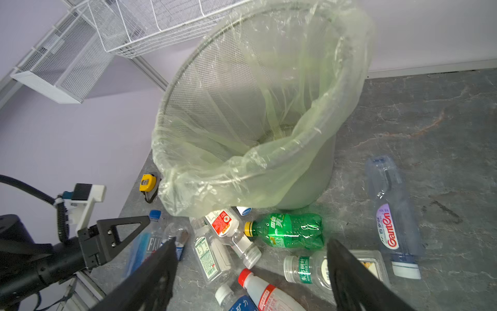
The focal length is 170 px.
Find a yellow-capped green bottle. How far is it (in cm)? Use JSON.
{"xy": [285, 230], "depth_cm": 33.3}
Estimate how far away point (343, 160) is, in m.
0.399
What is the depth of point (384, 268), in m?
0.257
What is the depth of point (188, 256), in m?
0.461
